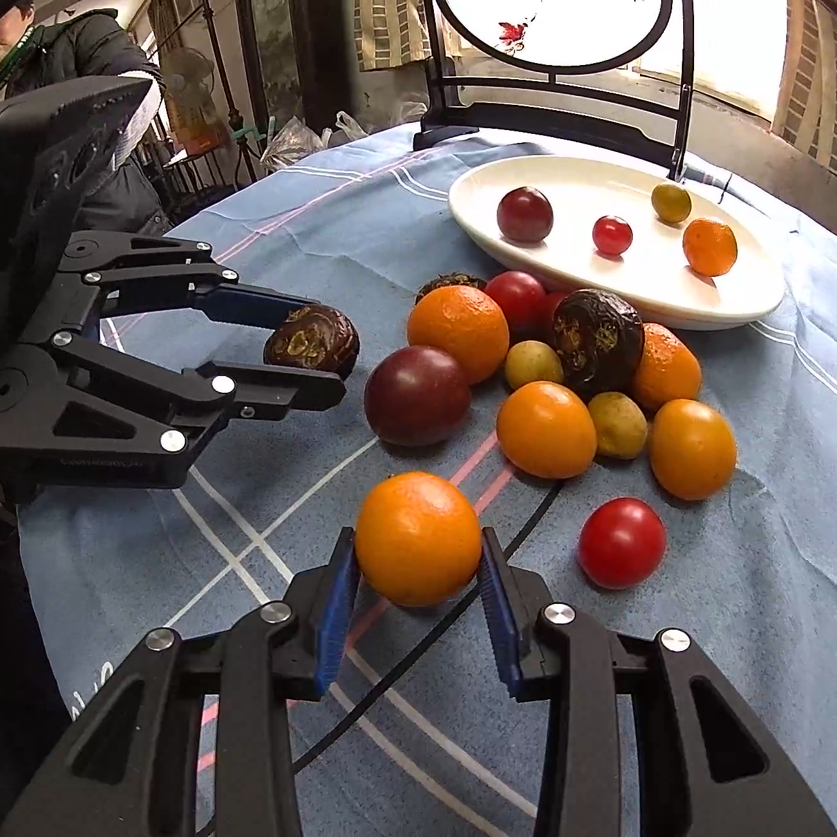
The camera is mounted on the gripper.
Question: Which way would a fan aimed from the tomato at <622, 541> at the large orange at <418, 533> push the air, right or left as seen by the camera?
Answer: left

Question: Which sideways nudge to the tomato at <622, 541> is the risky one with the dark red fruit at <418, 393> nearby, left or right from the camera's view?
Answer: left

